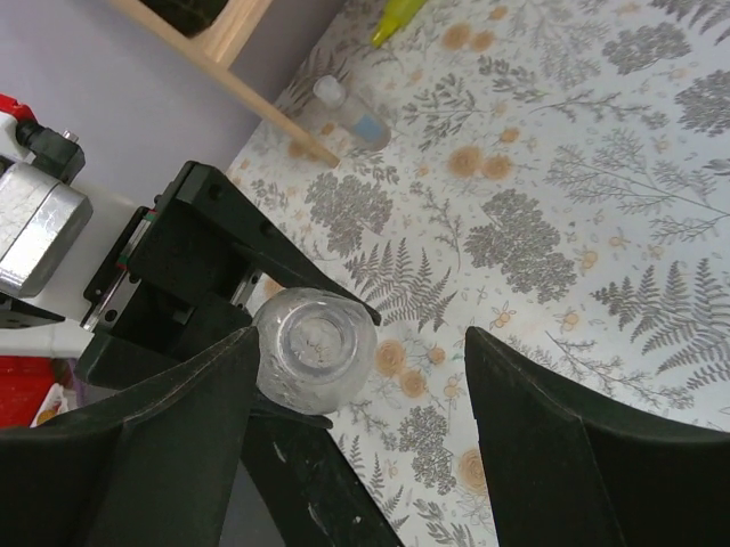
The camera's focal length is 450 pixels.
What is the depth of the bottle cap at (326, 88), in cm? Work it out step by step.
Real span ≈ 3.5 cm
Edge pixels: (318, 80), (341, 102)
Apparent span = sqrt((341 - 318)^2 + (102 - 80)^2) = 32 px
Depth = focal length * real span / apparent span = 450 * 3.5 / 32 = 49.2 cm
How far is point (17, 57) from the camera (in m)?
0.55
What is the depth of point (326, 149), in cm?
60.3
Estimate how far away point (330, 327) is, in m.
0.18
